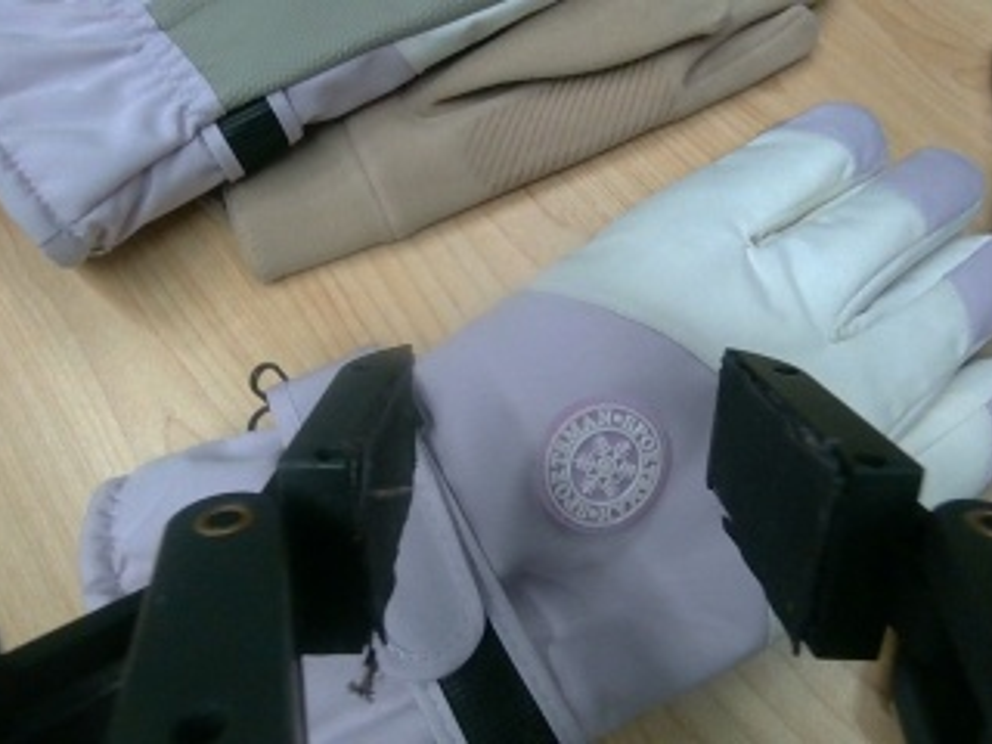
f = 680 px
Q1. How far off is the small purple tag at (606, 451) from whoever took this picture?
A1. ~14.5 cm.

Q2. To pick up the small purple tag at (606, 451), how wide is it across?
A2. ~2.5 cm.

